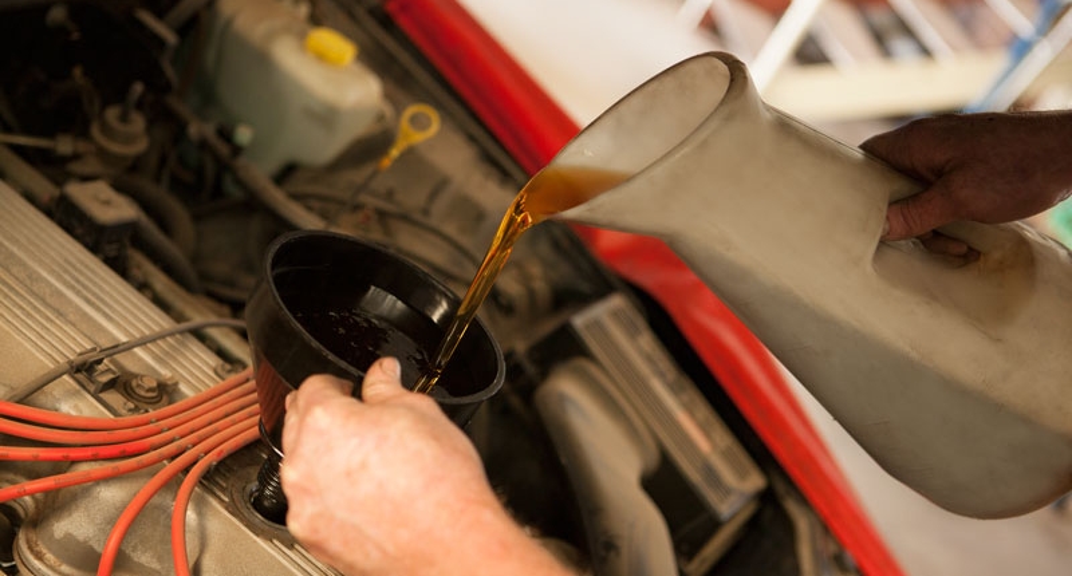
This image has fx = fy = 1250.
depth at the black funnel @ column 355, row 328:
75.5 centimetres
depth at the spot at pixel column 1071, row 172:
75.8 centimetres
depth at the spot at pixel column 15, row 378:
77.4 centimetres
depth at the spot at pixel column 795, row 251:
71.8 centimetres
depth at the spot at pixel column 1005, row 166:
75.0 centimetres
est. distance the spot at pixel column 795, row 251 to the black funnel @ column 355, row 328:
26.4 centimetres
